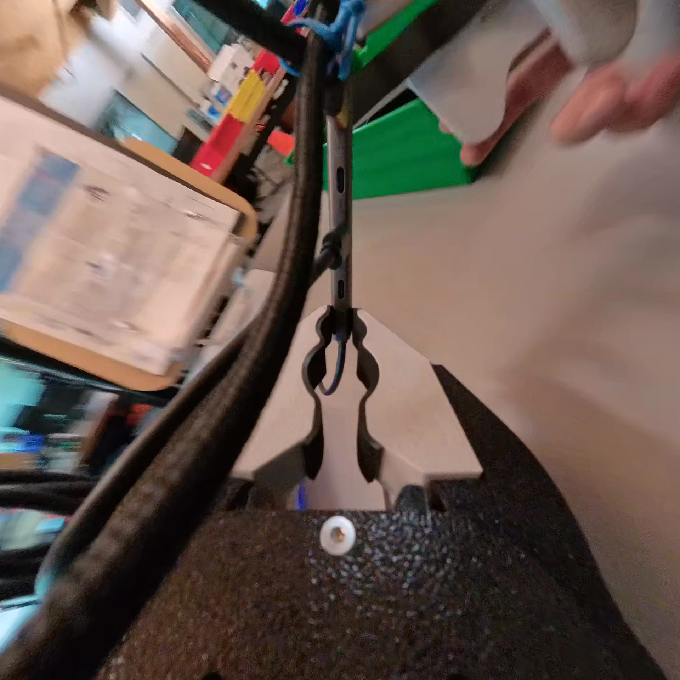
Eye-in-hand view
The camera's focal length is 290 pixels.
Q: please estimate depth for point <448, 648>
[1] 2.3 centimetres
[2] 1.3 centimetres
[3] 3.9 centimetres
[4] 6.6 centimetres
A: [3] 3.9 centimetres
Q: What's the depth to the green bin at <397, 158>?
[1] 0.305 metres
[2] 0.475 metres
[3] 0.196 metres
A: [1] 0.305 metres
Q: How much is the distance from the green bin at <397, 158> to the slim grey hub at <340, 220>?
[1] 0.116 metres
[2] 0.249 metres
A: [2] 0.249 metres
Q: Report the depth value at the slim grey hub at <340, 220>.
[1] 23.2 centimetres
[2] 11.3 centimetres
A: [2] 11.3 centimetres
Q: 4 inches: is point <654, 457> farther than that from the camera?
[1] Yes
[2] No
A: [1] Yes
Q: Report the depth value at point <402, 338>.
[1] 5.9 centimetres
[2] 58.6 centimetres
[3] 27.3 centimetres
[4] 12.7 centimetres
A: [3] 27.3 centimetres
